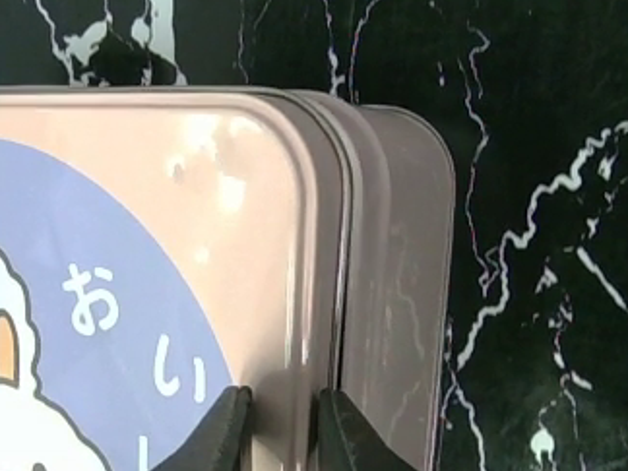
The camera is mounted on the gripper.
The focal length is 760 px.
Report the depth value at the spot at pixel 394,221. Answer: 16.1 centimeters
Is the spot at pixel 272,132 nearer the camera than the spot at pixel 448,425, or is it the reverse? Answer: the spot at pixel 272,132
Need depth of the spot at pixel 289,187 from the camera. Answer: 13.7 centimeters
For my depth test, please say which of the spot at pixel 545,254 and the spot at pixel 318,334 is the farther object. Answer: the spot at pixel 545,254
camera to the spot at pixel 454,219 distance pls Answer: 19.7 centimeters
